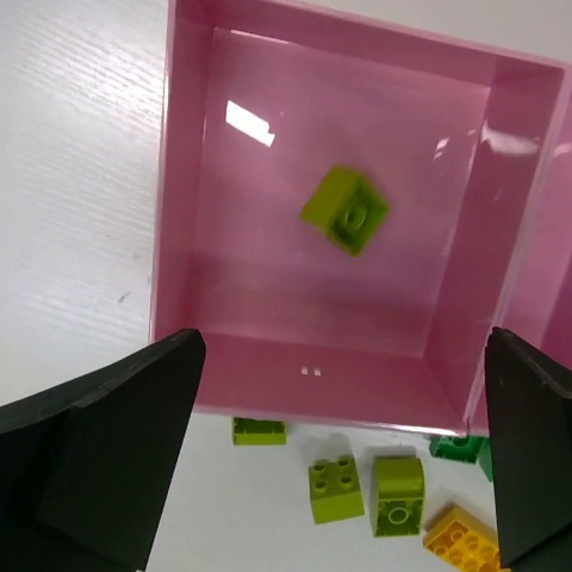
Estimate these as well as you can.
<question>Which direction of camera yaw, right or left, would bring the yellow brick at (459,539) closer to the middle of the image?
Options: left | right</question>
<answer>right</answer>
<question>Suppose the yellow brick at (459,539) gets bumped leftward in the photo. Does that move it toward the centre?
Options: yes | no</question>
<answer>yes</answer>
